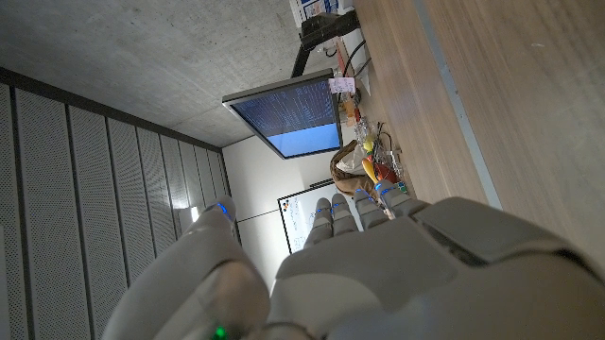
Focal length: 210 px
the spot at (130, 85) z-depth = 1.3 metres
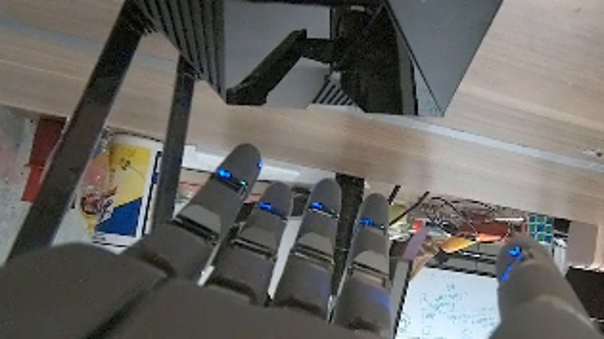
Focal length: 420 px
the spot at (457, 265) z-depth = 2.4 metres
